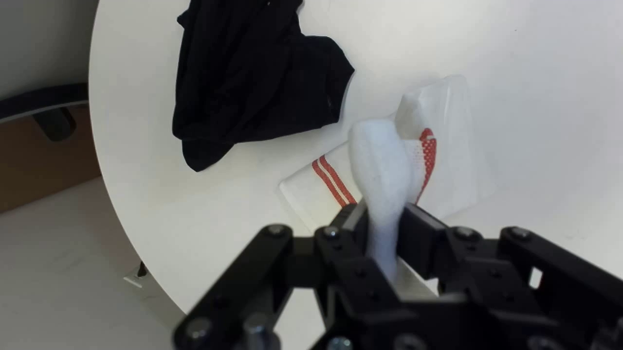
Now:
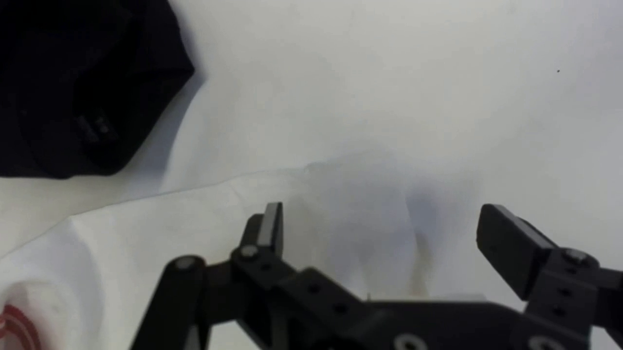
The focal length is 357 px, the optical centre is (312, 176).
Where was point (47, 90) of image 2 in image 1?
[315, 95]
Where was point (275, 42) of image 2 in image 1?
[389, 47]
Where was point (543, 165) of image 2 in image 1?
[522, 70]
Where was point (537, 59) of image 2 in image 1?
[510, 26]
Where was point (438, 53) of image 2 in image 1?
[466, 34]
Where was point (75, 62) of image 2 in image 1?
[320, 81]
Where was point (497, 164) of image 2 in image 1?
[502, 75]
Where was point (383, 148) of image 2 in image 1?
[450, 82]
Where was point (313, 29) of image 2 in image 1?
[406, 37]
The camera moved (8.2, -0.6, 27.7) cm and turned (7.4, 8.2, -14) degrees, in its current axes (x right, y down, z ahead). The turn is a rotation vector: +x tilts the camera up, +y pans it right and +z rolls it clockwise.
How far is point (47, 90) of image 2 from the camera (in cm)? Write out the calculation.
Same point in image 1: (315, 95)
Lens distortion: small
With the camera's turn undone = (315, 95) rotated by (-7.4, -8.2, 14) degrees = (278, 139)
Disparity in x = 278 - 47 = 231 px
Pixels from centre = 278 - 312 = -34 px
Depth = (focal length × move right - pixels from centre × move ahead) / disparity = (357 × 8.2 - (-34) × 27.7) / 231 = (2927.4 - (-941.8)) / 231 = 3869.2 / 231 = 16.7 cm
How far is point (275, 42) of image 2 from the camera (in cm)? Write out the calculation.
Same point in image 1: (389, 47)
Lens distortion: small
With the camera's turn undone = (389, 47) rotated by (-7.4, -8.2, 14) degrees = (357, 114)
Disparity in x = 357 - 275 = 82 px
Pixels from centre = 357 - 312 = 45 px
Depth = (focal length × move right - pixels from centre × move ahead) / disparity = (357 × 8.2 - 45 × 27.7) / 82 = (2927.4 - 1246.5) / 82 = 1680.9 / 82 = 20.5 cm
